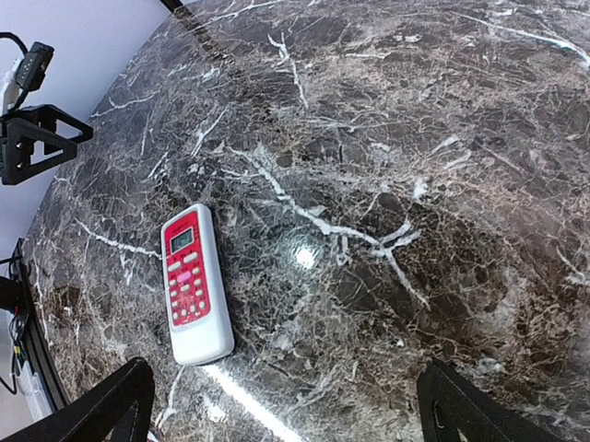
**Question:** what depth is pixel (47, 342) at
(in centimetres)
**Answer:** 35.5 centimetres

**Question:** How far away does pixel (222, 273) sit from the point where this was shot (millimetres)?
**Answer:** 248 millimetres

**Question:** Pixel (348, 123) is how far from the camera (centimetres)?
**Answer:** 24.7 centimetres

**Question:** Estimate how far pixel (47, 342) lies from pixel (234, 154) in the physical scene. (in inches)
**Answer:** 15.6 inches

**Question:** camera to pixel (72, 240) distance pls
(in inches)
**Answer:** 16.1 inches

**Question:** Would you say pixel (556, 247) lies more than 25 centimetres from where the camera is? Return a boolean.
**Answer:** False

